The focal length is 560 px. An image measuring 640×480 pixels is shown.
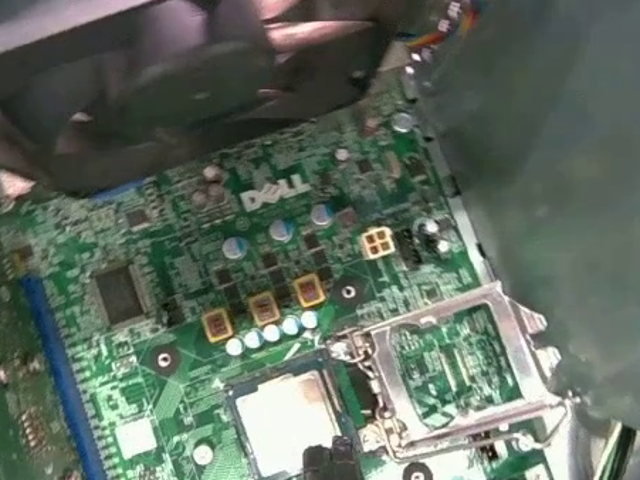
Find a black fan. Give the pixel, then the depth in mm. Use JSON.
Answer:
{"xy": [165, 29], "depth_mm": 103}

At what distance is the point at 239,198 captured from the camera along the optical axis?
21.8 centimetres

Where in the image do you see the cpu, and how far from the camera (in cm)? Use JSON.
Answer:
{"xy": [288, 416], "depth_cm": 20.8}

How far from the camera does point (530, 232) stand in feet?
0.612

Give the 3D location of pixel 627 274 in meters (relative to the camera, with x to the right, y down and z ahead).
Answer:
(0.077, 0.009, 0.143)

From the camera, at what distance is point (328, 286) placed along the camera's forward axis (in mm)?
218

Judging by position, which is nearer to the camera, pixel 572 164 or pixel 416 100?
pixel 572 164

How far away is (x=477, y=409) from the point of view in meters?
0.216

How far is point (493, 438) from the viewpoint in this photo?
21.1 cm

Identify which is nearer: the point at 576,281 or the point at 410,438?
the point at 576,281

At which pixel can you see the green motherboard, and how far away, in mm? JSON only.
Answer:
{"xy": [195, 253], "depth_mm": 215}

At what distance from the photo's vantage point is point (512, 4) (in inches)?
5.82

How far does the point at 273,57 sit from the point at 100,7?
0.050m

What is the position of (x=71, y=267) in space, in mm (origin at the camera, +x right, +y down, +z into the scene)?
(-95, 11, 210)

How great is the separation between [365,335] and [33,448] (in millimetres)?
117

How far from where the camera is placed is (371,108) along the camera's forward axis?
22.5cm

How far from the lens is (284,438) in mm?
208

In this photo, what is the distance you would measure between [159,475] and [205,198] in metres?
0.105

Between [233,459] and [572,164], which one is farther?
[233,459]

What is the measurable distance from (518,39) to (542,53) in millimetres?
11
